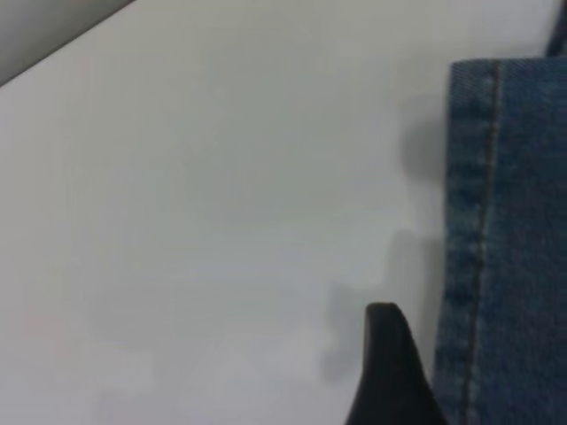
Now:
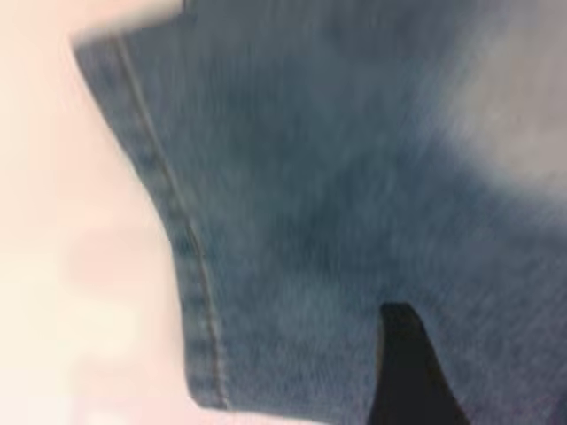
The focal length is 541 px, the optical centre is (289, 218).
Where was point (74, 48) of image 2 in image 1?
[452, 66]
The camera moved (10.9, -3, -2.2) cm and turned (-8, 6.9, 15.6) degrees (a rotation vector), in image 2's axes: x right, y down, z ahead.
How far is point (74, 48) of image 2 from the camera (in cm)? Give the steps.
Match in image 1: (452, 66)
Lens distortion: small
Corrected for the turn = (452, 66) rotated by (8, -6.9, -15.6) degrees = (333, -45)
Parallax in x = 333 - 74 = 259 px
Pixels from centre = 333 - 289 = 44 px
Depth = (focal length · move right - pixels from centre · move ahead) / parallax = (541 · 10.9 - 44 · (-2.2)) / 259 = (5896.9 - (-96.8)) / 259 = 5993.7 / 259 = 23.1 cm
